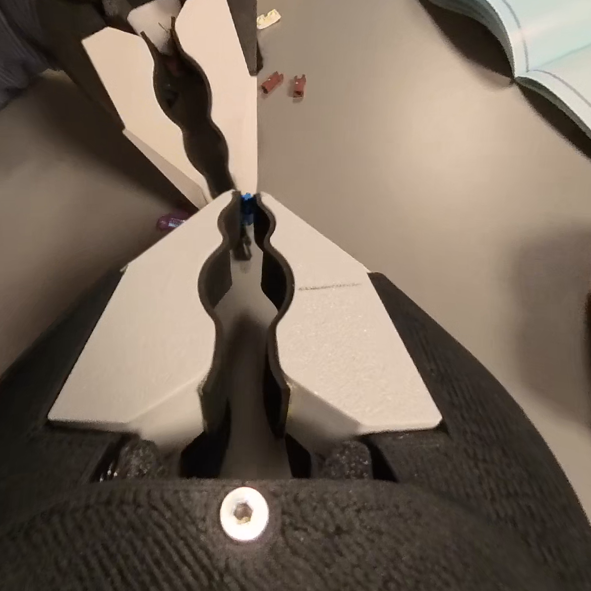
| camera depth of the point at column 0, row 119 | 28 cm |
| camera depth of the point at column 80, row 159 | 24 cm |
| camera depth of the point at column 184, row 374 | 7 cm |
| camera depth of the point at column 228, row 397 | 16 cm |
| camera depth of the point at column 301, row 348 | 8 cm |
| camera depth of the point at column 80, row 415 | 7 cm |
